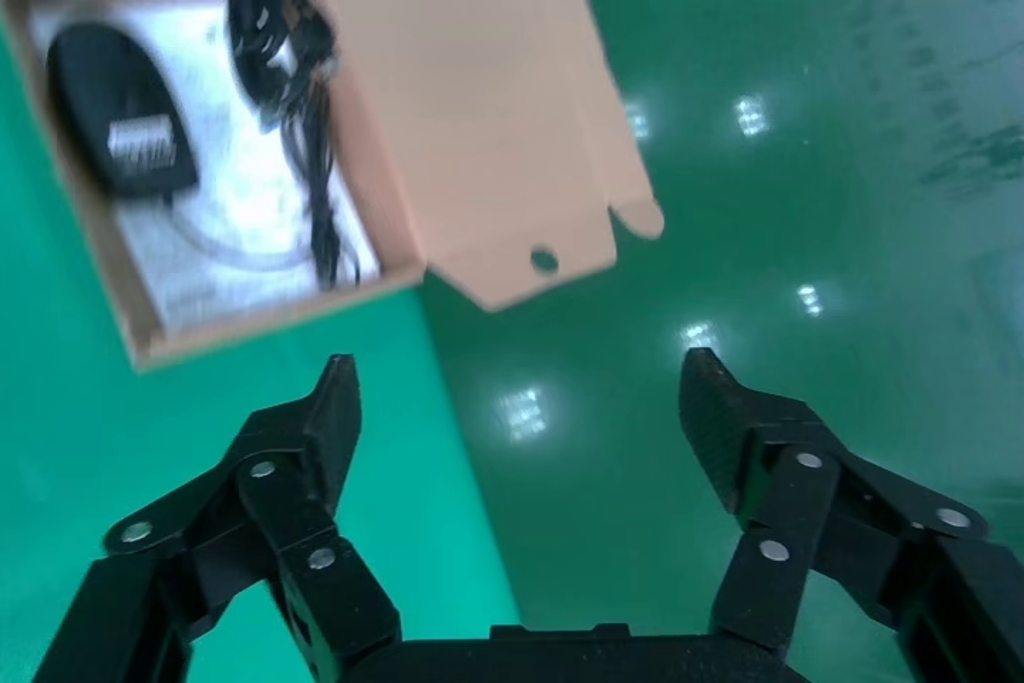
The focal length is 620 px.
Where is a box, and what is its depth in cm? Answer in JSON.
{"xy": [158, 337], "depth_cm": 35.3}
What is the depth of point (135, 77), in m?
0.357
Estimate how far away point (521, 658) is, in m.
0.069
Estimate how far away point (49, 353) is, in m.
0.334
